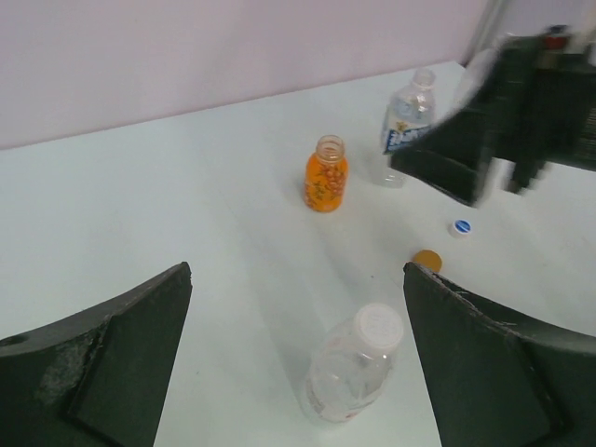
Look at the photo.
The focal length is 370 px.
To bring the tool in line with the small orange bottle, nudge it right.
Taken left-right from the claw, the white cap @ column 377, row 323 is located 51 mm to the right.
To be level with the small orange bottle, the gripper must still advance 308 mm.
